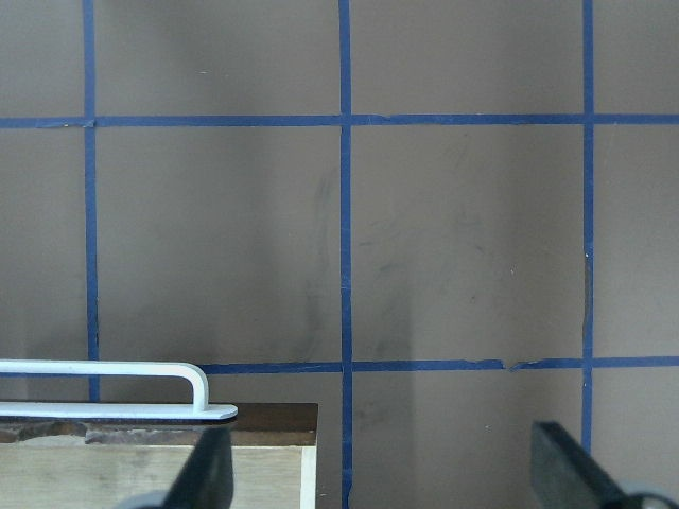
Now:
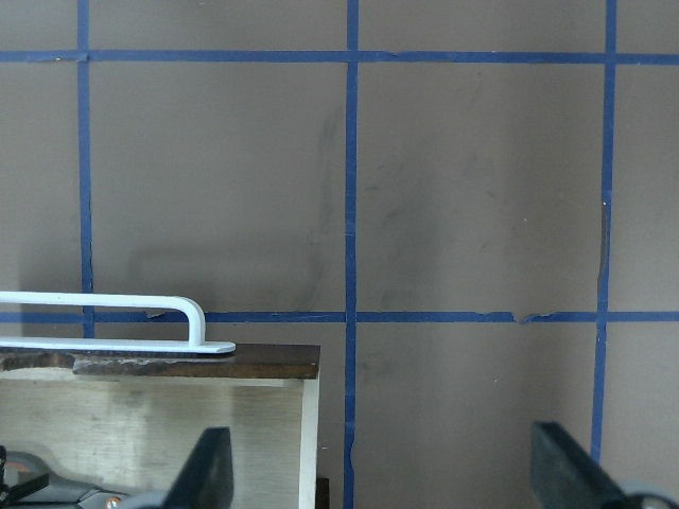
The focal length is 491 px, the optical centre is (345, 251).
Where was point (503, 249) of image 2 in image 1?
[491, 300]
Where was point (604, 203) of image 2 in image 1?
[586, 254]
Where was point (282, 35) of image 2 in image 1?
[279, 101]
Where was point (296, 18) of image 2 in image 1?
[292, 85]
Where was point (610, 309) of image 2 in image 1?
[595, 355]
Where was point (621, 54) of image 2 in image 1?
[598, 115]
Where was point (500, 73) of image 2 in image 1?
[485, 134]
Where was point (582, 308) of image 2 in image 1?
[569, 354]
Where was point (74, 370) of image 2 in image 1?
[86, 440]
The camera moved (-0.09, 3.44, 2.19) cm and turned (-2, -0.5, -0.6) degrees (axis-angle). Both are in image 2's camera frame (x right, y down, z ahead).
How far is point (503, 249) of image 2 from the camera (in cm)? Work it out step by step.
In image 1: (491, 300)
Lens distortion: small
Without the rotation = (491, 300) rotated by (2, 0.5, 0.6) degrees = (495, 284)
Shift in y = 284 - 249 = 35 px
Pixels from centre = 284 - 251 = 33 px
Depth = (focal length * move down - pixels from centre * move ahead) / shift = (491 * 3.44 - 33 * 2.19) / 35 = (1689.04 - 72.27) / 35 = 1616.77 / 35 = 46.2 cm
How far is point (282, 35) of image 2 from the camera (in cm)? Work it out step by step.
In image 1: (279, 101)
Lens distortion: small
Without the rotation = (279, 101) rotated by (2, 0.5, 0.6) degrees = (284, 82)
Shift in y = 82 - 35 = 47 px
Pixels from centre = 82 - 251 = -169 px
Depth = (focal length * move down - pixels from centre * move ahead) / shift = (491 * 3.44 - (-169) * 2.19) / 47 = (1689.04 - (-370.11)) / 47 = 2059.15 / 47 = 43.8 cm
